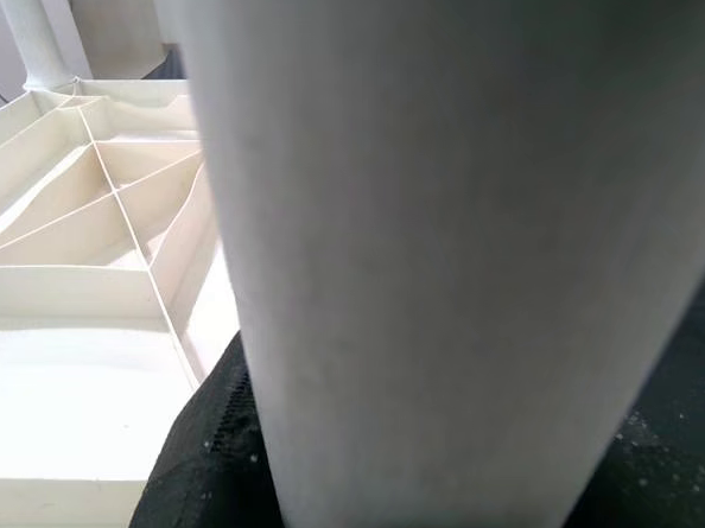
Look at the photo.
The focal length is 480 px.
Give the depth of pixel (55, 460) relative to the camera. I need it in m. Roughly is fine.
It's roughly 0.16 m from the lens.
what depth is pixel (565, 526) at
I need it in m. Roughly is fine.
Depth: 0.06 m.
How far off is pixel (615, 279) from whoever took this picture? I need it in m. Roughly is fine.
I'd say 0.05 m.
